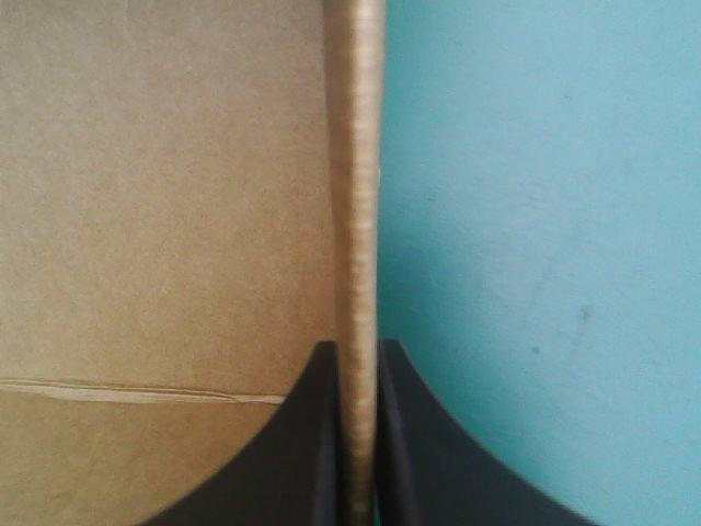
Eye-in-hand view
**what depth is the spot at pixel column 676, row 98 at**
Seen from the camera, the spot at pixel column 676, row 98 lies at a depth of 36.0 centimetres.

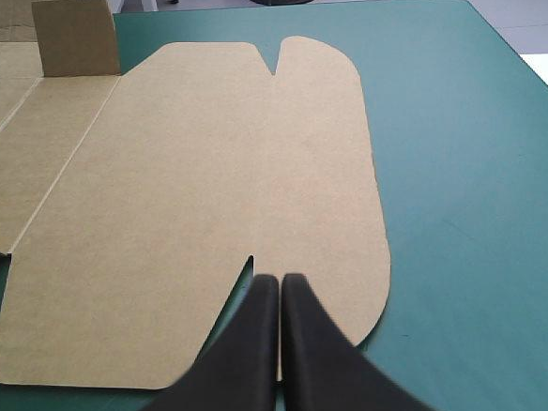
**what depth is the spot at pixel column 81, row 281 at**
Seen from the camera, the spot at pixel column 81, row 281 lies at a depth of 32.5 centimetres.

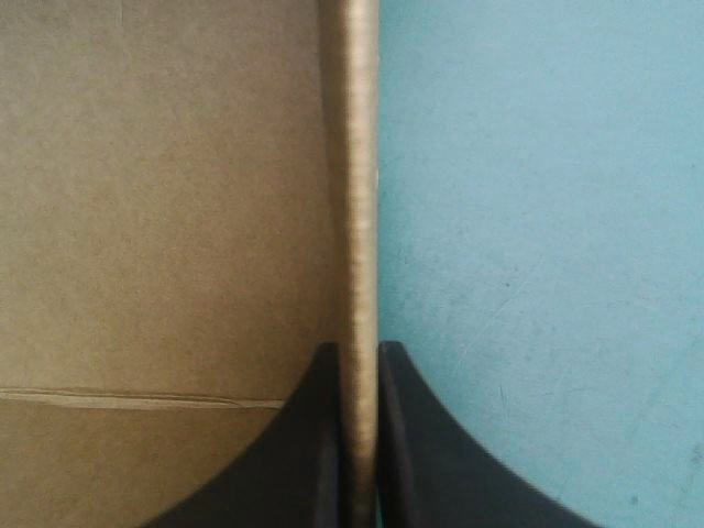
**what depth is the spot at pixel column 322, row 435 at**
Seen from the camera, the spot at pixel column 322, row 435 lies at a depth of 8.2 centimetres.

